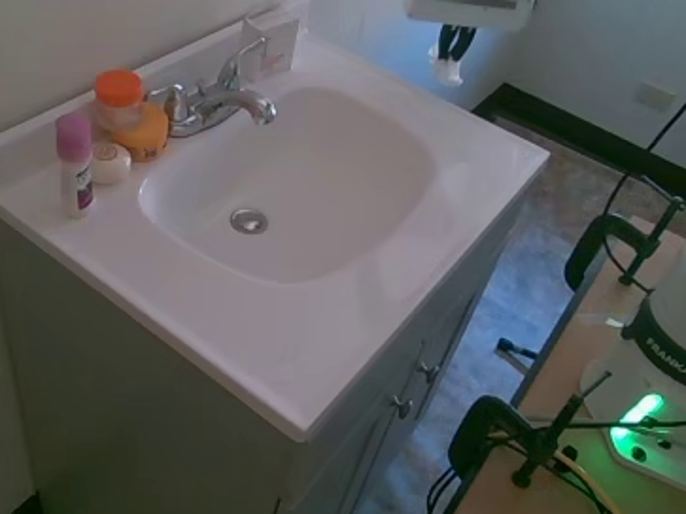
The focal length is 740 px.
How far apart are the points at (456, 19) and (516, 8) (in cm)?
9.4
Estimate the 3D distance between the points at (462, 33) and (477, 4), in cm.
5.5
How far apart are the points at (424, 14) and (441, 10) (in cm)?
2.6
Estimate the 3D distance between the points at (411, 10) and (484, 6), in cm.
11.5
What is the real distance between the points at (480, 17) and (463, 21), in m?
0.026
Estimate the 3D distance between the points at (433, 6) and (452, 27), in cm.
5.7
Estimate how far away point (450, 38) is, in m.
1.197
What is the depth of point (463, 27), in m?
1.183
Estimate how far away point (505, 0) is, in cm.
114.8
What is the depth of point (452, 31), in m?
1.187
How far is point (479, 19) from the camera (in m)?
1.166
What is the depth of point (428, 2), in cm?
114.1
